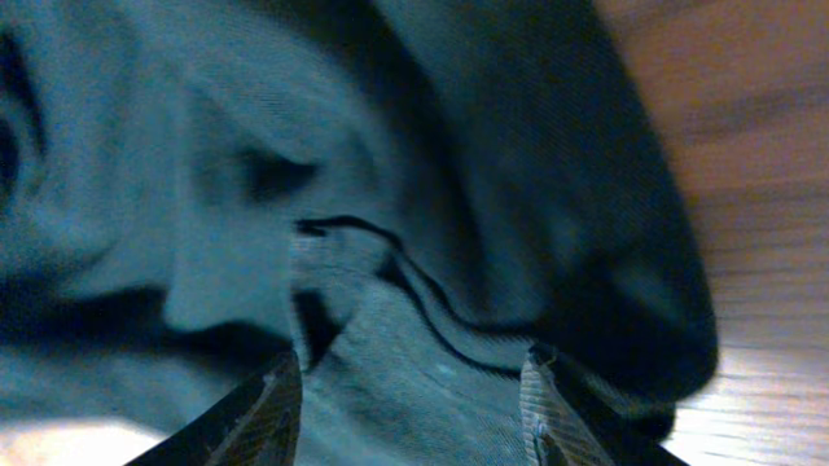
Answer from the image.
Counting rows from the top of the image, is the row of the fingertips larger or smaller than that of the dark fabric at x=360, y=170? larger
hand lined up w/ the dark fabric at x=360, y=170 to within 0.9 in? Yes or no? no
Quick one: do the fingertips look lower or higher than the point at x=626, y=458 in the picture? higher
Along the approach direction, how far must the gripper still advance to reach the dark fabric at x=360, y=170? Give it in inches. 1.7 in
